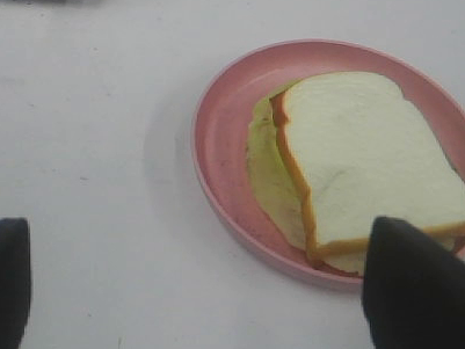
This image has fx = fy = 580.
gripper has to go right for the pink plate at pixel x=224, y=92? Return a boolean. true
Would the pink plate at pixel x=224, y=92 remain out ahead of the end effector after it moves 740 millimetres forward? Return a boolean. false
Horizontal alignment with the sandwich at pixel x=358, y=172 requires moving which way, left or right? right
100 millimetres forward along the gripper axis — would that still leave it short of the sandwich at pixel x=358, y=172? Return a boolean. true
